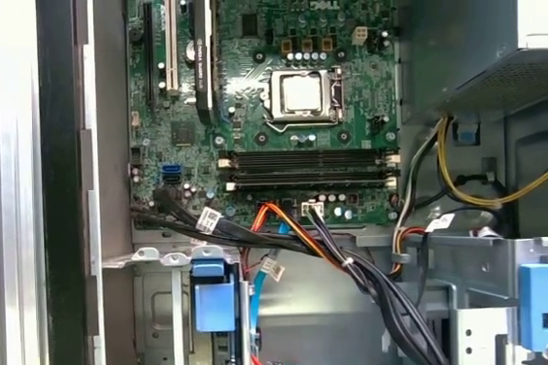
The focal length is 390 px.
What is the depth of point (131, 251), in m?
0.356
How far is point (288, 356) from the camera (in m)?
0.371
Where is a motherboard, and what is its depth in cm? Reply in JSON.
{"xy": [263, 99], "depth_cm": 34.9}
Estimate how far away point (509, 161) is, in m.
0.358
